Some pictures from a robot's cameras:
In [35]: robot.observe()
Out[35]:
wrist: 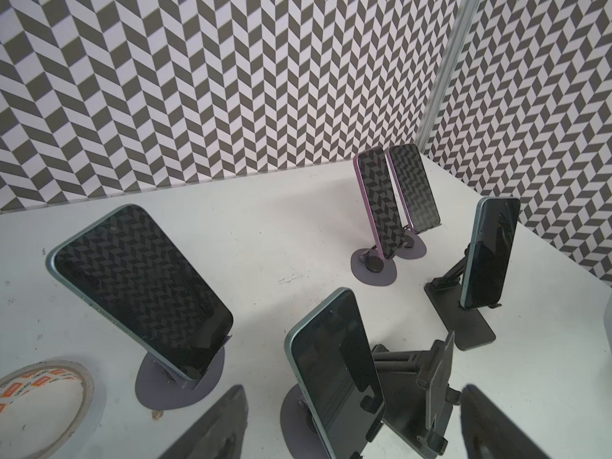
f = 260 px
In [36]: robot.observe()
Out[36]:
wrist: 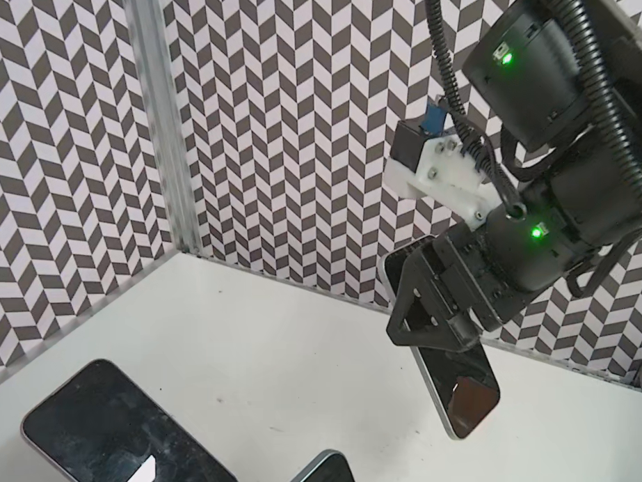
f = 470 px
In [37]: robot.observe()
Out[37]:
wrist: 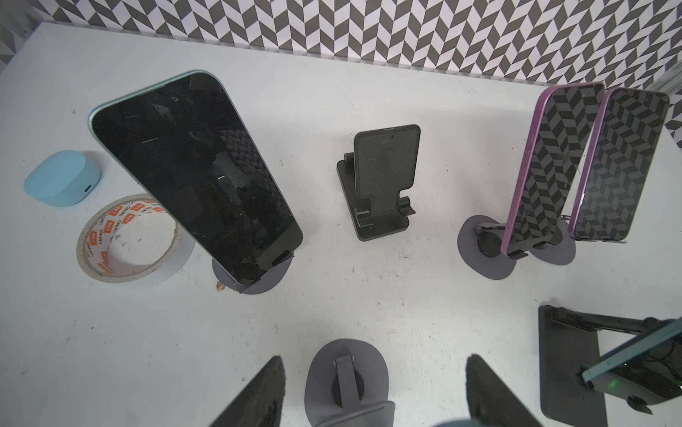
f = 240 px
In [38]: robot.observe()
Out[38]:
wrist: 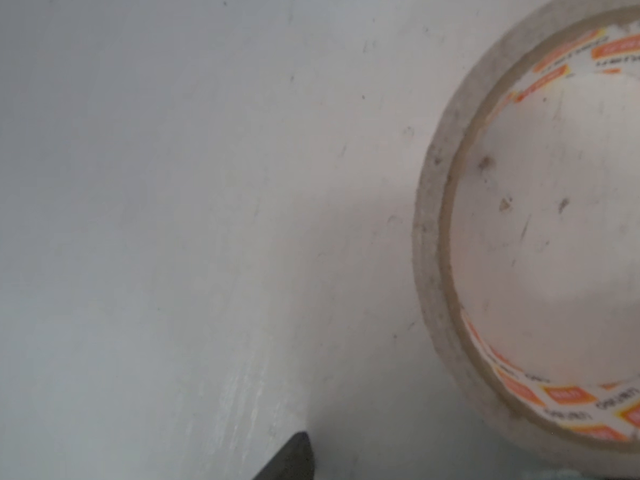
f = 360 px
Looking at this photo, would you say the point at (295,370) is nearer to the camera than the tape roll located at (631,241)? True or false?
False
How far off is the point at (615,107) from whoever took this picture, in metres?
0.072m
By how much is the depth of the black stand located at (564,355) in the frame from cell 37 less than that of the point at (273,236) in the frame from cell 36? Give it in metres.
0.485m
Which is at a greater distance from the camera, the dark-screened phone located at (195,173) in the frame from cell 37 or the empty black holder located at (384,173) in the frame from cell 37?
The empty black holder
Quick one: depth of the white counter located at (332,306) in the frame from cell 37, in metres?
0.269m
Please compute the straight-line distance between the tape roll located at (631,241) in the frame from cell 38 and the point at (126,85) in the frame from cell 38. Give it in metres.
0.134m
